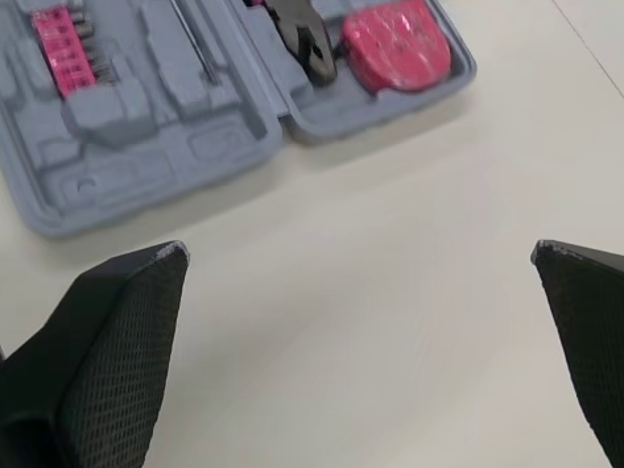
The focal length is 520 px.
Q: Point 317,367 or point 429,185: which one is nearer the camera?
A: Point 317,367
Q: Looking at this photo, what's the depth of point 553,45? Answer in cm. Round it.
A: Approximately 34 centimetres
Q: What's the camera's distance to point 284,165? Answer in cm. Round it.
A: Approximately 26 centimetres
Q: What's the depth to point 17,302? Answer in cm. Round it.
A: Approximately 21 centimetres
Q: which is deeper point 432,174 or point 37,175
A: Point 432,174
